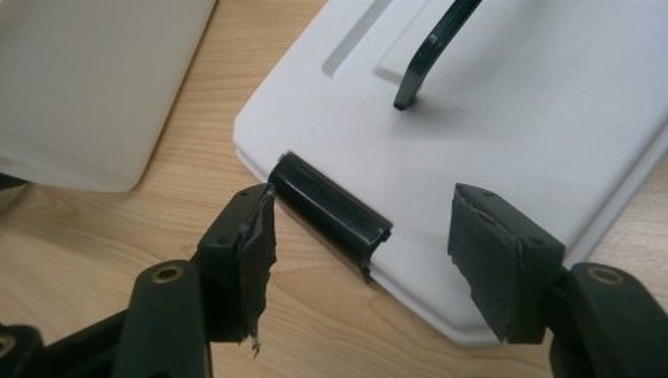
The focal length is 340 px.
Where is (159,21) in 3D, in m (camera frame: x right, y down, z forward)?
(-0.133, -0.130, 0.261)

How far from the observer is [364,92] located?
17.0 centimetres

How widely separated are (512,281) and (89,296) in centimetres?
28.3

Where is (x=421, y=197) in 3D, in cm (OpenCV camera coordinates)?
(3.6, 0.3, 13.8)

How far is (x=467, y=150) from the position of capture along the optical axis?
0.137m

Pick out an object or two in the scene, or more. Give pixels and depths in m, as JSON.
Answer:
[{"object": "black clip", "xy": [331, 208], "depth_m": 0.151}]

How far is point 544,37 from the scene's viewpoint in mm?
143

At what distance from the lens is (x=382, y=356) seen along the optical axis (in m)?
0.152

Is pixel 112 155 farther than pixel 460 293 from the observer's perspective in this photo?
Yes

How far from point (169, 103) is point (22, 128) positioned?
101 mm

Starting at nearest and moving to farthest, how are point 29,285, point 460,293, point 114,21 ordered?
point 460,293, point 114,21, point 29,285

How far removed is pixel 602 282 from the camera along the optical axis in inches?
2.49

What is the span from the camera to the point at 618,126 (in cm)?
12.0

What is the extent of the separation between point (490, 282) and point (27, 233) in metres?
0.392

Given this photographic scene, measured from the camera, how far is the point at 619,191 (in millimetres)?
120

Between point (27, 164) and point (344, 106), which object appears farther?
point (27, 164)

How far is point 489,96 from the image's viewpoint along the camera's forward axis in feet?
0.467
